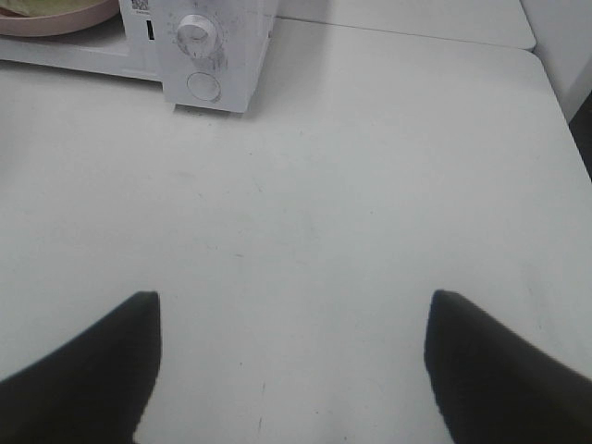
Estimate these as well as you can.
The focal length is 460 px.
<question>Should the round button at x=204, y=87 be moved right in order to line up with the stationary gripper?
A: No
B: Yes</question>
<answer>B</answer>
<question>Must the microwave at x=200, y=46 go left or right to be in the horizontal centre of the picture?
A: left
B: right</question>
<answer>B</answer>
